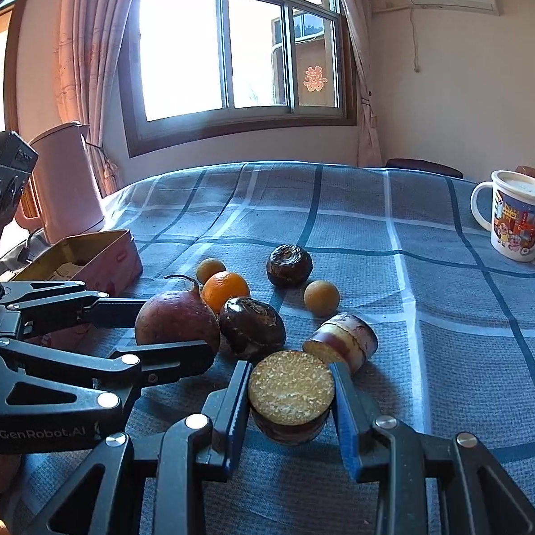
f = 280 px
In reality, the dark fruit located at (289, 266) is 3.9 centimetres wide.
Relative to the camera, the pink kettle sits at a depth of 35.1 centimetres.
